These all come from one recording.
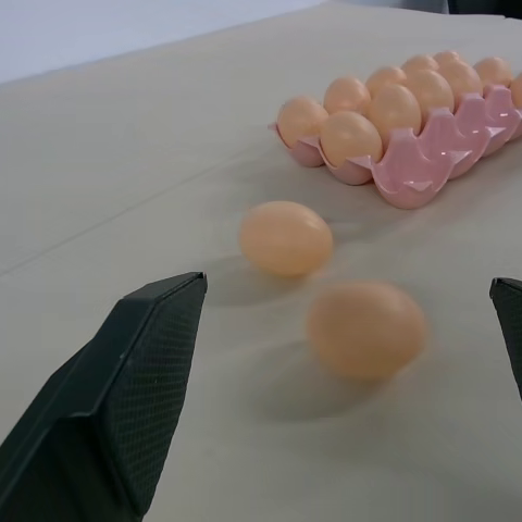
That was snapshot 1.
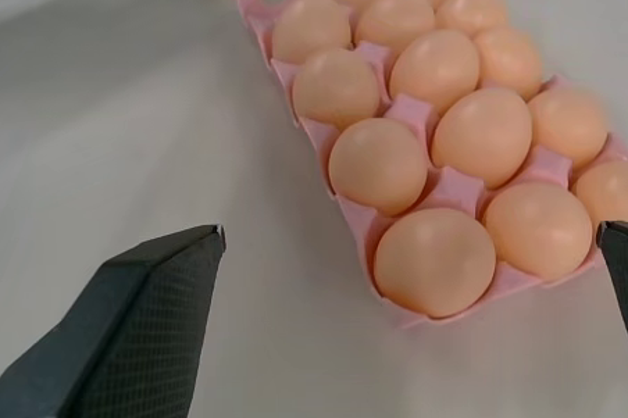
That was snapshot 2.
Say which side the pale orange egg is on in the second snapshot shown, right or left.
right
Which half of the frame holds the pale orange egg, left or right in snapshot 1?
right
